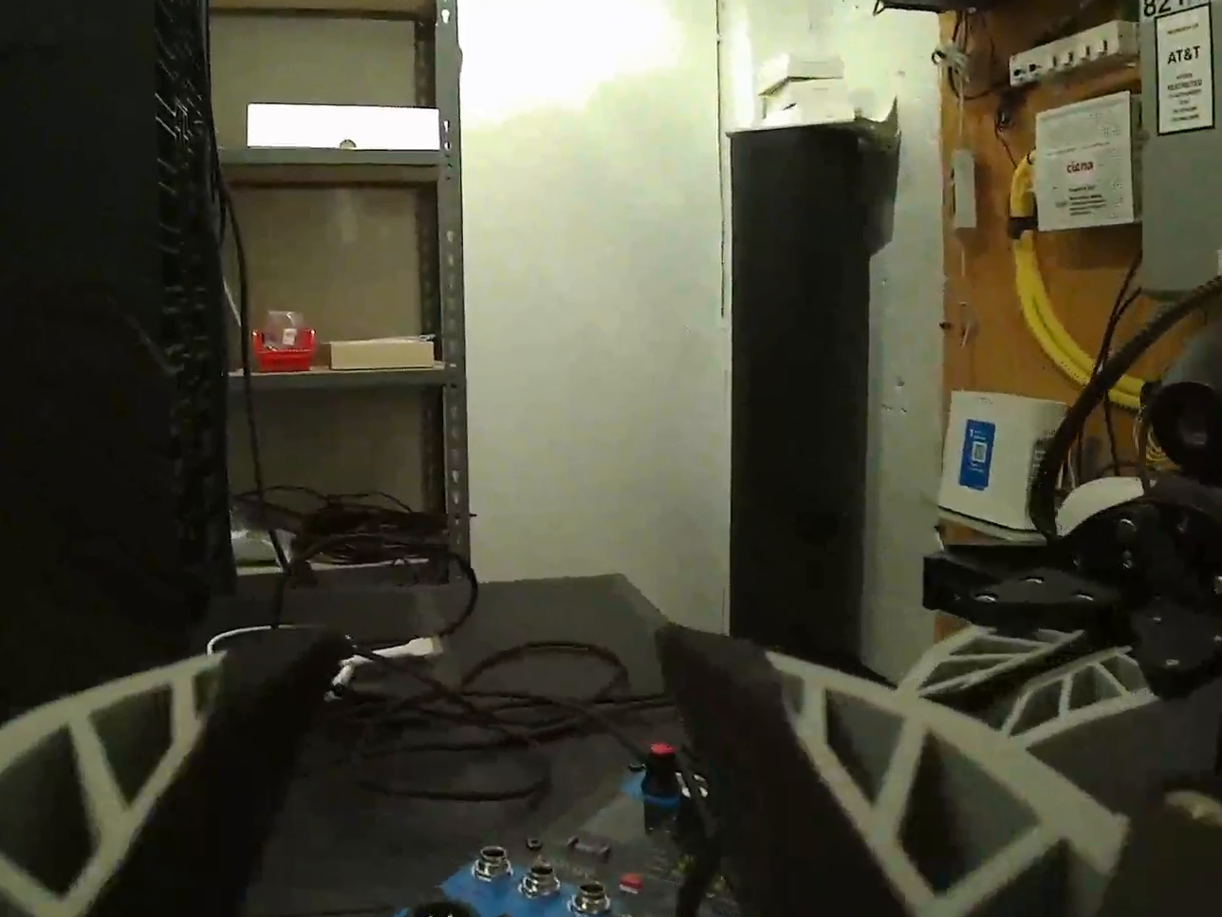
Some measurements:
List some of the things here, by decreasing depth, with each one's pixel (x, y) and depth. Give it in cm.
white box: [780, 69]; 181.1 cm
black cylindrical column: [800, 317]; 178.7 cm
white box: [410, 351]; 162.5 cm
white box: [270, 124]; 158.0 cm
white box: [994, 442]; 137.4 cm
white box: [1086, 153]; 118.0 cm

